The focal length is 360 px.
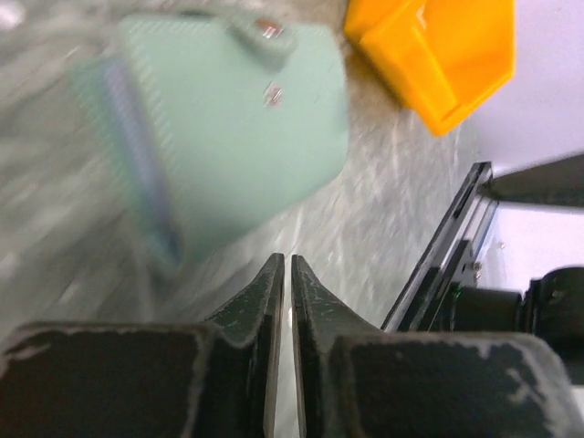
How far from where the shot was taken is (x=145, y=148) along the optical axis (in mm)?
117

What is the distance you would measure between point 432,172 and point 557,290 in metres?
0.143

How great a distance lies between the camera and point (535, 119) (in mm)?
479

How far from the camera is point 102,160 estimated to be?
115mm

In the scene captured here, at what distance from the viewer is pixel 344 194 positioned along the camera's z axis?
22.5 cm

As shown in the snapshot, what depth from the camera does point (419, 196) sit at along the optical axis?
320 millimetres

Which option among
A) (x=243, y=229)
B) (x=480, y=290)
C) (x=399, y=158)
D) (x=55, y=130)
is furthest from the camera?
(x=480, y=290)

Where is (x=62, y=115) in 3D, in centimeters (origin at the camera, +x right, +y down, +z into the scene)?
(-6.8, -3.2, 10.6)

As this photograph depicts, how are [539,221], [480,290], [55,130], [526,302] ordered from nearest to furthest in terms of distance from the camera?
1. [55,130]
2. [526,302]
3. [480,290]
4. [539,221]

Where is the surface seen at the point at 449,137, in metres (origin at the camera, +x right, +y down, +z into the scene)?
(0.175, -0.093, 0.392)

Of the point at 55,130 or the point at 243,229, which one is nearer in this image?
the point at 55,130

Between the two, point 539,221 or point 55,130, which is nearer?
point 55,130

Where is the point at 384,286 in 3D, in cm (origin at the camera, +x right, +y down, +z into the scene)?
(7.0, 4.9, 26.6)

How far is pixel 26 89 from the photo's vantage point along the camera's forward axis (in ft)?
0.326

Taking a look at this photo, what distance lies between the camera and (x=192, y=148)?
108 millimetres

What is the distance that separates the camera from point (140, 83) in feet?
0.314

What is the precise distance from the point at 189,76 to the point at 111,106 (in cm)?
3.1

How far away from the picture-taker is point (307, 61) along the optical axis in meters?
0.145

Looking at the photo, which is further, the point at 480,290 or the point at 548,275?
the point at 480,290

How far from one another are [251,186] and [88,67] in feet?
0.211

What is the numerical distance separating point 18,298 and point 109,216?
0.034 m

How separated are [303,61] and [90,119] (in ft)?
0.267

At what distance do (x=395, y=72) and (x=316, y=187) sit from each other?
4.10 inches
